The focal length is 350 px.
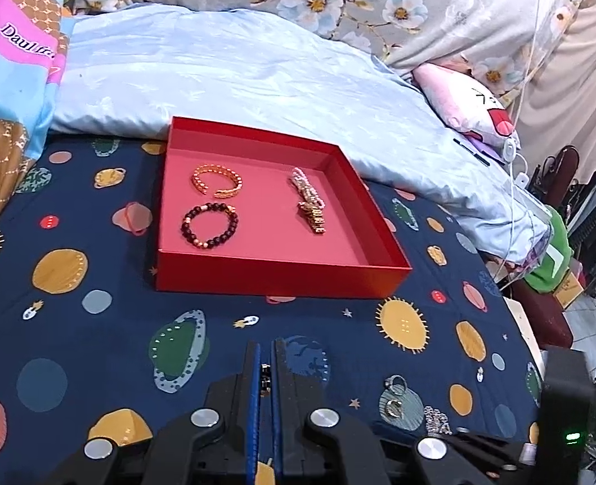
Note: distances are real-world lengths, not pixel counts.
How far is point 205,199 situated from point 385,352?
25.2 cm

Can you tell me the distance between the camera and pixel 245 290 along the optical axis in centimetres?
29.8

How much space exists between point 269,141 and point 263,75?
30.0 cm

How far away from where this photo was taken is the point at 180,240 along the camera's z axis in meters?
0.321

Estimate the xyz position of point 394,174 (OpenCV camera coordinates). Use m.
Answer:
(0.165, -0.115, 0.565)

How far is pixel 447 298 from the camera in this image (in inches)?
16.27

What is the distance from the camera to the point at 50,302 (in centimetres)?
22.3

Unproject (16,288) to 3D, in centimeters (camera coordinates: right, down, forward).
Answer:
(-23.4, 3.5, 21.6)

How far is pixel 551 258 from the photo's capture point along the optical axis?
1.147 m

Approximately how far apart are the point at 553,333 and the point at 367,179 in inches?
43.81

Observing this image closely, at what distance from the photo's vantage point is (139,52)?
56.4 centimetres

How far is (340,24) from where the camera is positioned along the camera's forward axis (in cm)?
107.0

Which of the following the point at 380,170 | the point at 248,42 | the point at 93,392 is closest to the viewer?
the point at 93,392

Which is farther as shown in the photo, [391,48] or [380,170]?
[391,48]

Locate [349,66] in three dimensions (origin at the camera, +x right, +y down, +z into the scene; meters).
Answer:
(0.179, -0.580, 1.030)

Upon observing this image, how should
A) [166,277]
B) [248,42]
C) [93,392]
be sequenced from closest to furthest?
[93,392] < [166,277] < [248,42]

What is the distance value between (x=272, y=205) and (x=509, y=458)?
0.356 metres

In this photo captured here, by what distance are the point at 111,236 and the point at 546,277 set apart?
4.946 feet

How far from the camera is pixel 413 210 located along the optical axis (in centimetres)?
55.4

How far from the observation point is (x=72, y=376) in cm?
19.3

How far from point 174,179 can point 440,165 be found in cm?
54.8

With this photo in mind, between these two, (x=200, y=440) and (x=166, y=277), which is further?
(x=166, y=277)
